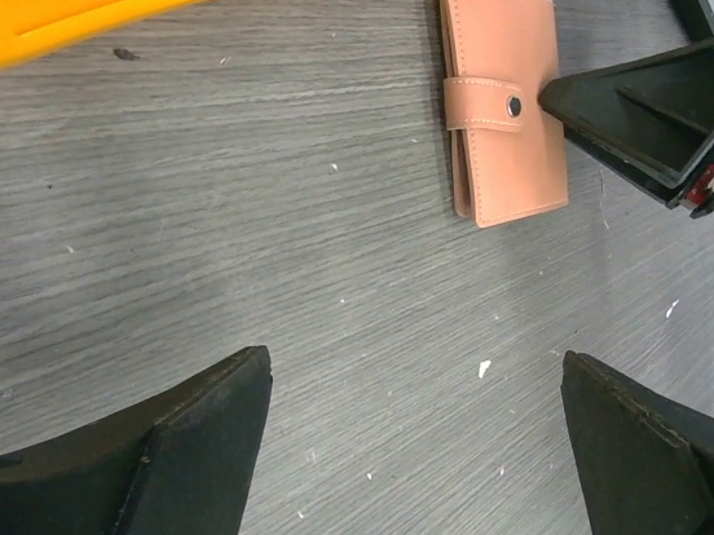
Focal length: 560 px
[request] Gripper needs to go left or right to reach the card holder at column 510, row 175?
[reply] Right
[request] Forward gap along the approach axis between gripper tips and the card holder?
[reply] 12.8 centimetres
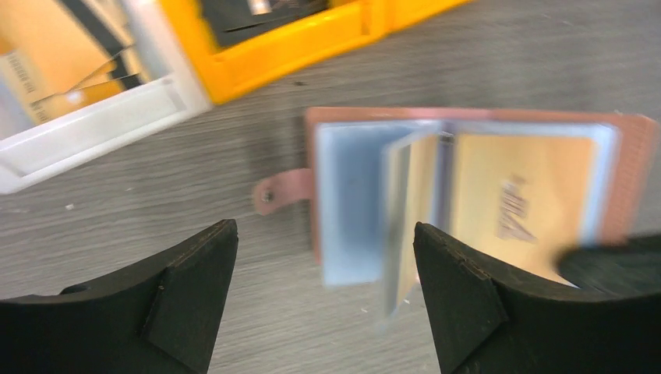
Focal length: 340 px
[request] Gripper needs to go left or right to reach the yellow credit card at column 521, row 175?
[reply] Right
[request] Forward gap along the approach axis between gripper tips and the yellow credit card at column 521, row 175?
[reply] 1.9 centimetres
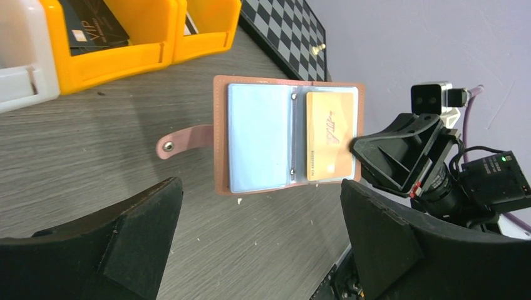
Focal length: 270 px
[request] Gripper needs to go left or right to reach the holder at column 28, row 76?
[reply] Left
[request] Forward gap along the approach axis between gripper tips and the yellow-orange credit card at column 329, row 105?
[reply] 11.8 centimetres
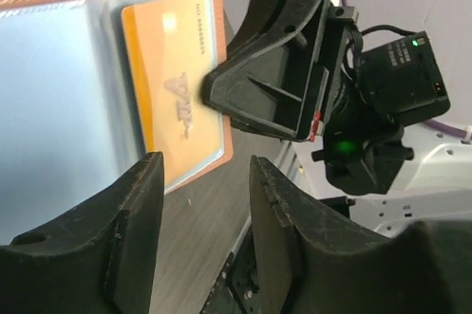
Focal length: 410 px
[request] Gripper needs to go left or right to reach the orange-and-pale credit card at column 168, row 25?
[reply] Left
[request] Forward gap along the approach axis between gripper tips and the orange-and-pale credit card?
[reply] 6.5 centimetres
